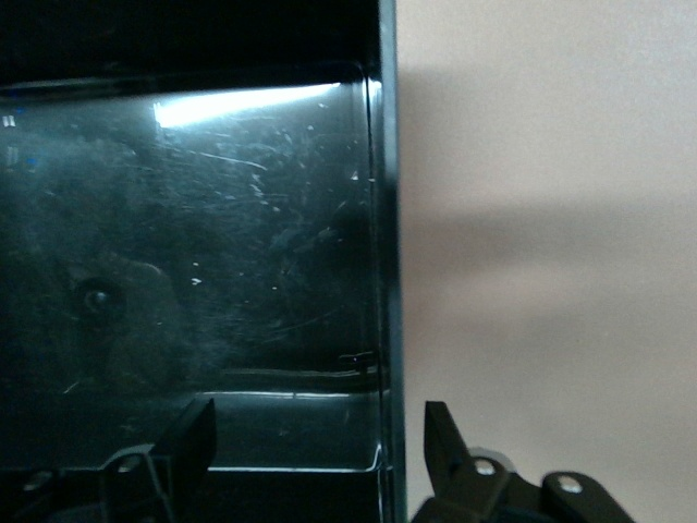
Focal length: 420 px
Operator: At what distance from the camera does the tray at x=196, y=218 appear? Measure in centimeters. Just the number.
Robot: 21.2
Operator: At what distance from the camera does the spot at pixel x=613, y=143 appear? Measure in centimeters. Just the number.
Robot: 19.1
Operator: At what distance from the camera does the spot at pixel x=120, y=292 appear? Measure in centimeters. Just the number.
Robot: 22.6
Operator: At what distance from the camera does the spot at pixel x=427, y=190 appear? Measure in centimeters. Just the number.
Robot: 20.1
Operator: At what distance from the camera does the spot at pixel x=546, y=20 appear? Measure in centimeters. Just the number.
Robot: 18.1
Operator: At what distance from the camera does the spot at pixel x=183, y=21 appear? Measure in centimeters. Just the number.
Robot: 14.8
